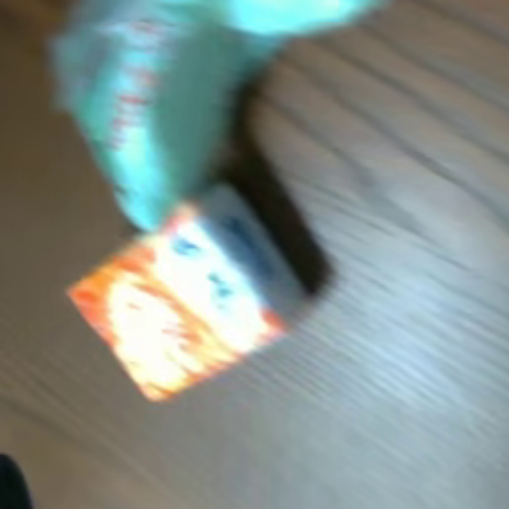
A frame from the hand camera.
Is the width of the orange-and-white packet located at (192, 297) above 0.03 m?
Yes
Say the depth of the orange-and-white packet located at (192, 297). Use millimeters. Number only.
215
